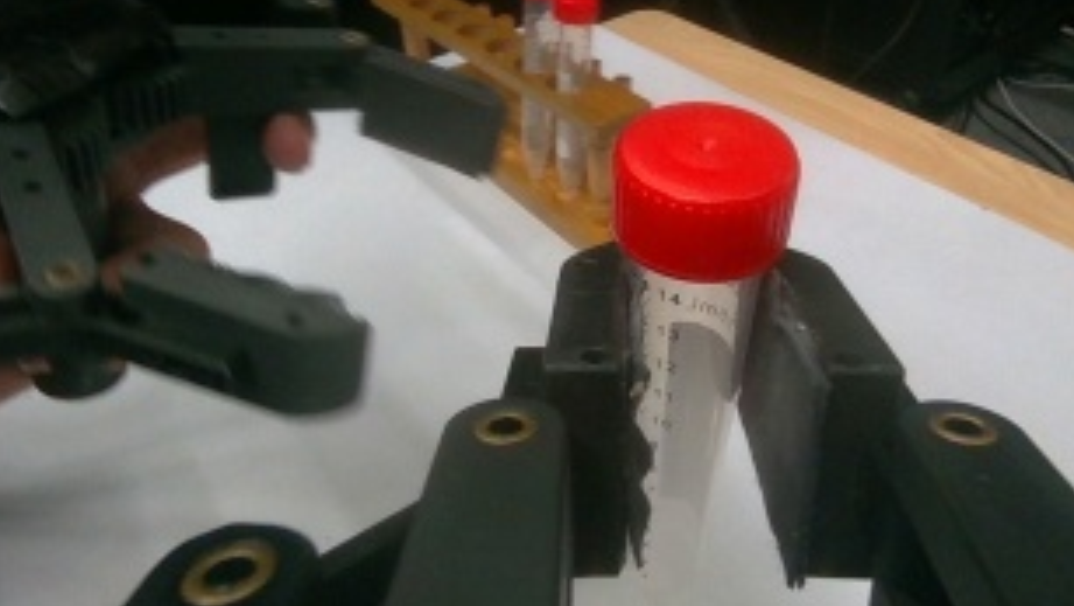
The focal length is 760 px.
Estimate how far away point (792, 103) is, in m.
0.574
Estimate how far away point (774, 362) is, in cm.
8.3
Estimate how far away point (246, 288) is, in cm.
12.5
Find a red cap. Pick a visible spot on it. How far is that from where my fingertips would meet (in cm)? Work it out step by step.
Where the fingertips would meet: at (674, 312), depth ≈ 11.2 cm
Red cap: at (708, 187), depth ≈ 7.2 cm
Forward = object depth - fingertip depth = 7.2 - 11.2 = -4.0 cm
Right of the fingertips ≈ 0.0 cm
Down from the fingertips ≈ -1.4 cm
Distance = sqrt(forward^2 + right^2 + down^2) = sqrt((-4.0)^2 + 0.0^2 + (-1.4)^2) = 4.2 cm
